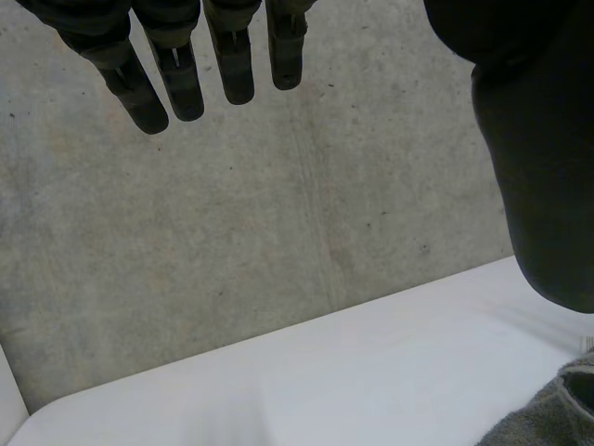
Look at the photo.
From the lens, the surface at (284, 427) is about 44 centimetres away.
Comparing the surface at (290, 247) and the surface at (276, 422), the more distant object is the surface at (290, 247).
Of the surface at (66, 164) and the surface at (325, 276), the camera is farther from the surface at (325, 276).
From the lens, the surface at (32, 288) is about 60 centimetres away.
The surface at (315, 53) is at a depth of 65 centimetres.
The distance separating the surface at (315, 53) and the surface at (66, 164) is roughly 46 centimetres.
